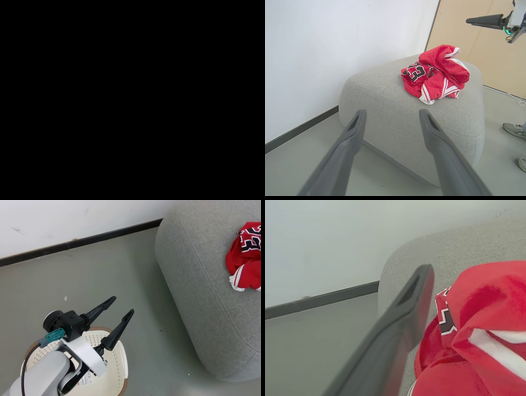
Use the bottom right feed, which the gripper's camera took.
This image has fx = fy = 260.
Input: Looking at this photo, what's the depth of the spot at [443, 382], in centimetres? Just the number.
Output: 19
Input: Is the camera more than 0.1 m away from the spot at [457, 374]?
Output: Yes.
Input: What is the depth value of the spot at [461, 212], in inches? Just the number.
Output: 25
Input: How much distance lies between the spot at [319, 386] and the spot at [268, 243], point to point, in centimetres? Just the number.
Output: 38
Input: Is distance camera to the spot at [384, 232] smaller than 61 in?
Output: Yes.
